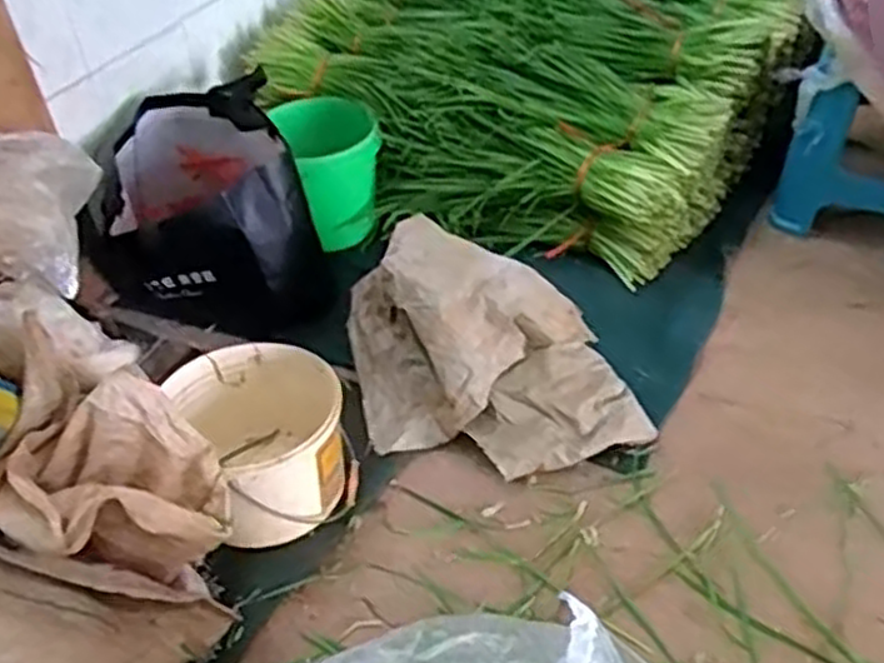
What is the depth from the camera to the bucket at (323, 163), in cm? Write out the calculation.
Edges: (301, 99), (360, 244)
True size parallel to the image plane ≈ 24.8 cm
Size in pixels = √((360 - 301)² + (244 - 99)²) = 157 px
Focal length ≈ 880 px
Depth = focal length × true size / size in pixels = 880 × 24.8 / 157 = 139.0 cm
